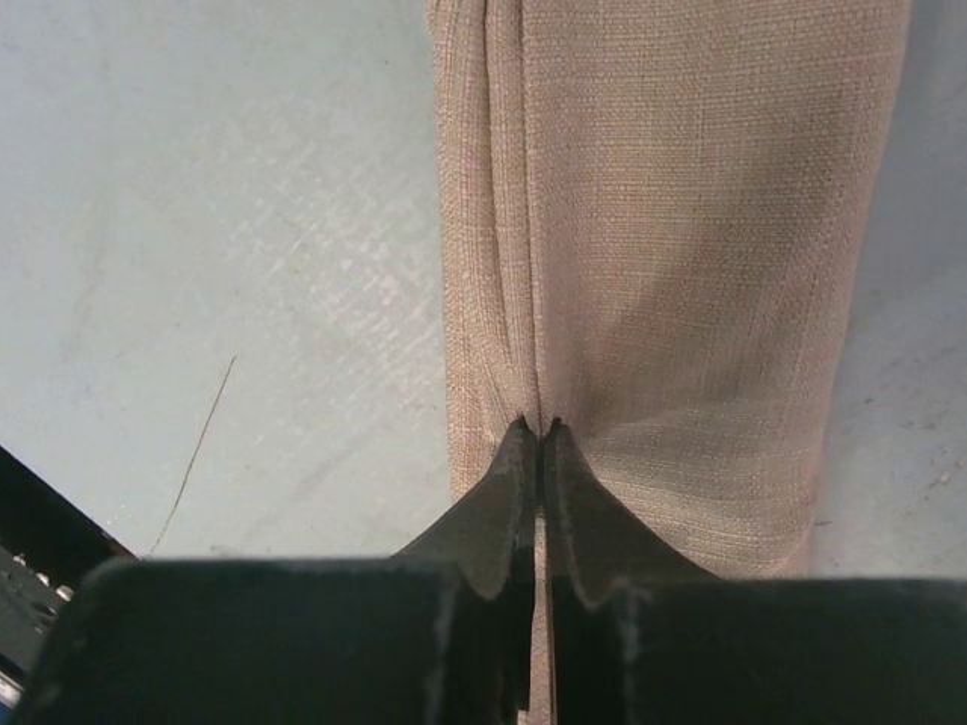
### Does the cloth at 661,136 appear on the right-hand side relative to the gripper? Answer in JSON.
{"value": true}

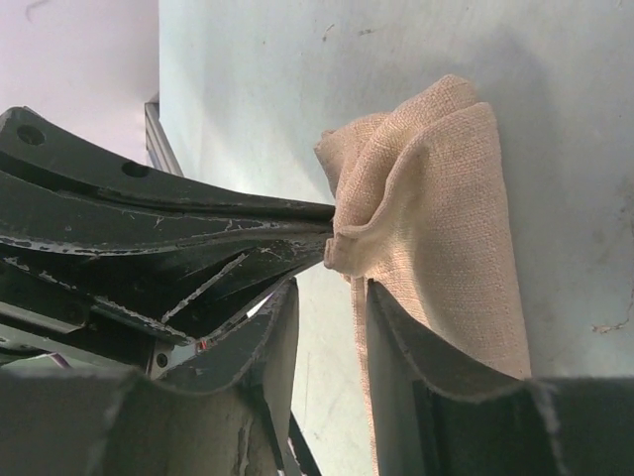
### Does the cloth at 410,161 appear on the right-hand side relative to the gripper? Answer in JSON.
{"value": true}

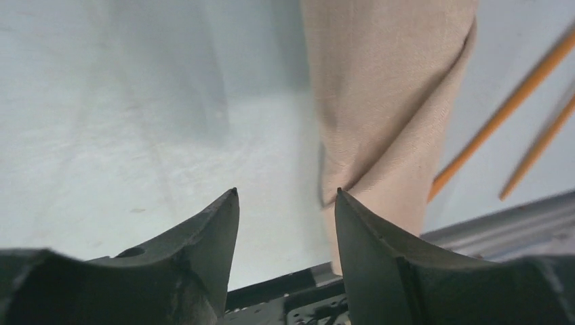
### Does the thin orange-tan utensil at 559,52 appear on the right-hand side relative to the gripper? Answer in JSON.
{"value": true}

